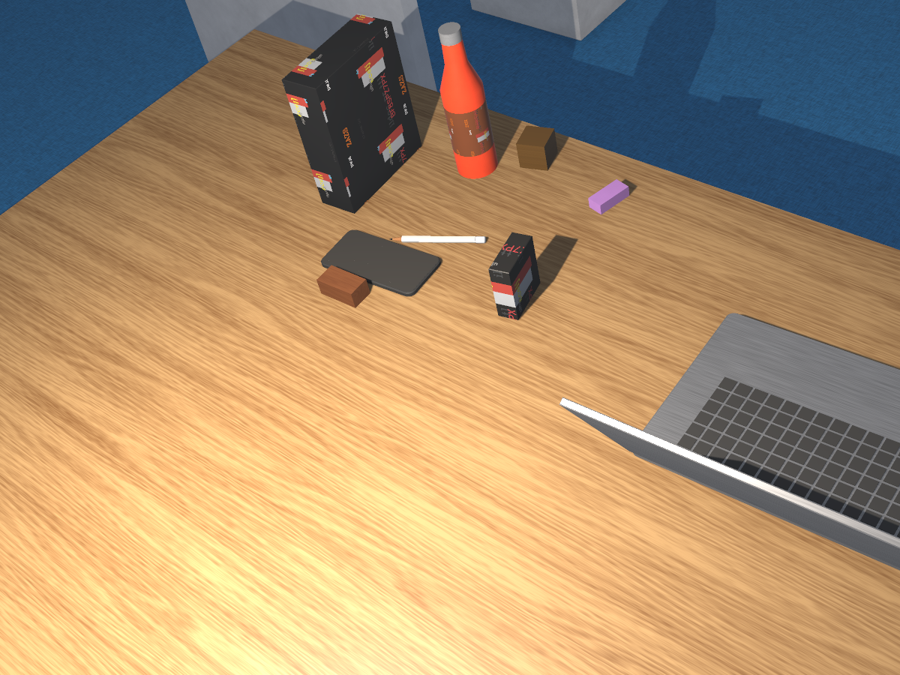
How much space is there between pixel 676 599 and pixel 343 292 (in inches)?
24.22

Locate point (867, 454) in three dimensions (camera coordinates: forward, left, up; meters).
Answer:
(1.285, -0.442, -0.124)

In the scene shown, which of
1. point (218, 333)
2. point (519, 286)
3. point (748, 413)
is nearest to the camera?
point (748, 413)

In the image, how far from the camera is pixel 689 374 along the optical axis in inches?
55.34

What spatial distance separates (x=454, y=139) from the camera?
1.707 metres

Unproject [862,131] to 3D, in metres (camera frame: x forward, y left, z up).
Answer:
(2.601, -0.884, 0.442)

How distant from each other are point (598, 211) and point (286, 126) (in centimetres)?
56.3

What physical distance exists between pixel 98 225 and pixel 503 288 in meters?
0.692

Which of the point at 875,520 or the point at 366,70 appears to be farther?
the point at 366,70

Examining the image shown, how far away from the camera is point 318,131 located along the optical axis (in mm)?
1650

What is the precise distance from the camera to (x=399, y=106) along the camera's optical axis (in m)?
1.745

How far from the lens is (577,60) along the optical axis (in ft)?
9.764

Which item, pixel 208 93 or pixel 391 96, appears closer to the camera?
pixel 391 96

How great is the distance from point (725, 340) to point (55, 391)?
0.863m

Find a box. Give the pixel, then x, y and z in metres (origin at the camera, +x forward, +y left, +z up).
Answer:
(354, 112), at (1.666, 0.131, 0.310)

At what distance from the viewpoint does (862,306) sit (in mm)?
1446

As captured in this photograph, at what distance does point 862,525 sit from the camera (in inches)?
39.87

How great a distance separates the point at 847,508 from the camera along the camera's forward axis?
124.3 cm
